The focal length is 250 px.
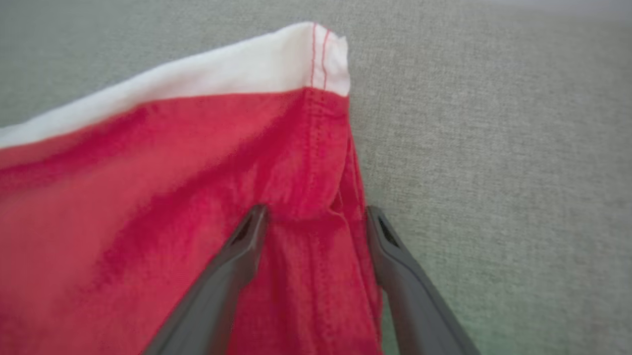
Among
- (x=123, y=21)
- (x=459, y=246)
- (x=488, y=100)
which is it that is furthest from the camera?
(x=123, y=21)

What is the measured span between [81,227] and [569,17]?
27.7 centimetres

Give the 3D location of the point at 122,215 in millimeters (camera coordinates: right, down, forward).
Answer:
(-81, 16, 103)

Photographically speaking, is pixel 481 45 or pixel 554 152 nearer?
pixel 554 152

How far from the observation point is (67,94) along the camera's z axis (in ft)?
0.457

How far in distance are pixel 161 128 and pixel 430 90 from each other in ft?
0.443

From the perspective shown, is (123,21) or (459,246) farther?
(123,21)

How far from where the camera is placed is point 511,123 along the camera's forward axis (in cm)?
11.7

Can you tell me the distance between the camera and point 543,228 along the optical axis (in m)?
0.100

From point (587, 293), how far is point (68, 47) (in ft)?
1.007

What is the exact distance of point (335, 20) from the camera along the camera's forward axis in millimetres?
145

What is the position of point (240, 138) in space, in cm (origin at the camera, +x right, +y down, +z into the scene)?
(-3.5, -1.8, 11.3)

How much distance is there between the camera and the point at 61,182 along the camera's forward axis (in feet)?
0.367

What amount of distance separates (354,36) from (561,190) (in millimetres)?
127

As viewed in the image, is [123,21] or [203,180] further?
[123,21]

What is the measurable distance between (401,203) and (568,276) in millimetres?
70

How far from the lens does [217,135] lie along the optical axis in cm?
11.4

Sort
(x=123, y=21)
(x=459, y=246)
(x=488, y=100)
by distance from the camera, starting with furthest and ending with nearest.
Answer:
1. (x=123, y=21)
2. (x=488, y=100)
3. (x=459, y=246)

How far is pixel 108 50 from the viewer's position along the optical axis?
0.150m

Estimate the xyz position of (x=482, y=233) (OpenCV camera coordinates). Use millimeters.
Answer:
(69, 23, 102)

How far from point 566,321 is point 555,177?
0.059 meters

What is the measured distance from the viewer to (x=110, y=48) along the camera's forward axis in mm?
151

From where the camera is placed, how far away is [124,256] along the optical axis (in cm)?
9.8
